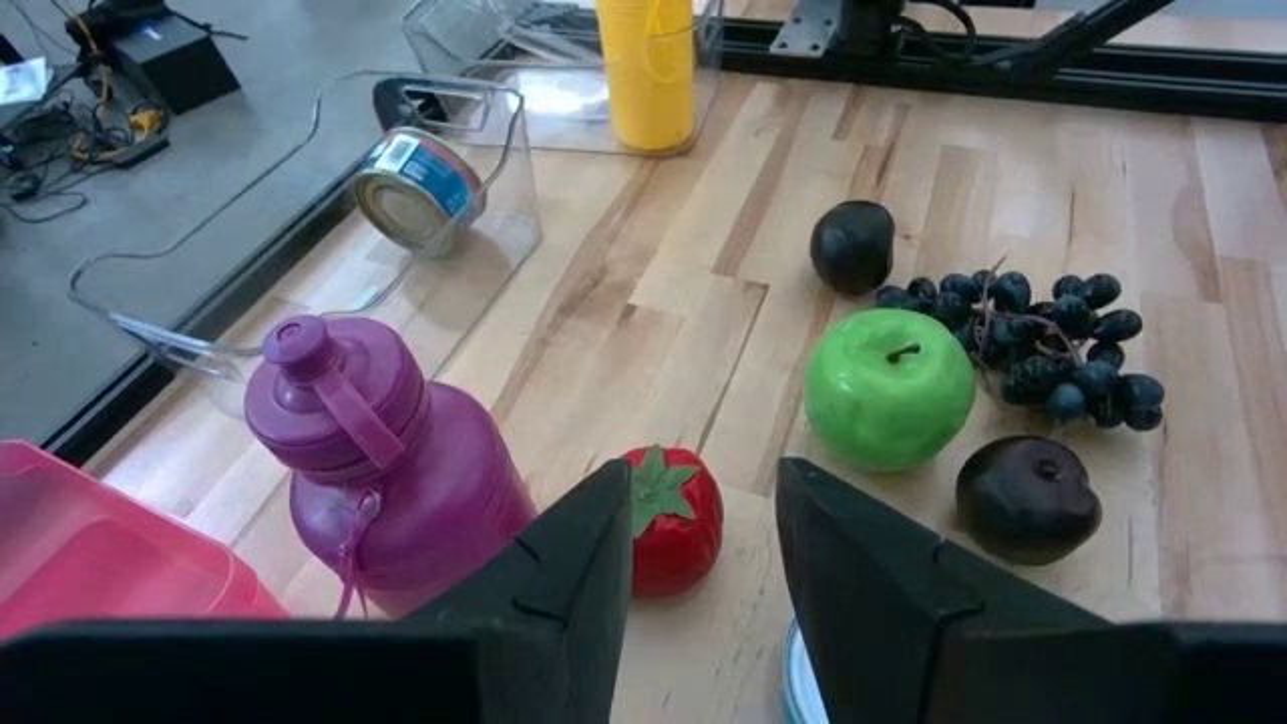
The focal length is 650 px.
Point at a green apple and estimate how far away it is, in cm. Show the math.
Pixel: (891, 383)
Opposite edges: (826, 448), (945, 329)
Size in pixels = √((945 - 826)² + (448 - 329)²) = 168 px
Real size ≈ 8.0 cm
Distance from the camera = focal length · real size / size in pixels = 650 · 8.0 / 168 = 31.0 cm
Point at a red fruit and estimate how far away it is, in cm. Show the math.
Pixel: (674, 517)
Opposite edges: (670, 448), (680, 594)
Size in pixels = √((680 - 670)² + (594 - 448)²) = 146 px
Real size ≈ 6.4 cm
Distance from the camera = focal length · real size / size in pixels = 650 · 6.4 / 146 = 28.5 cm
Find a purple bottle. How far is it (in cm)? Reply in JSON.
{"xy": [383, 463], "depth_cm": 17.6}
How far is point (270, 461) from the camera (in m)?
0.39
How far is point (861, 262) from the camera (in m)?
0.40
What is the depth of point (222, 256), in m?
1.99
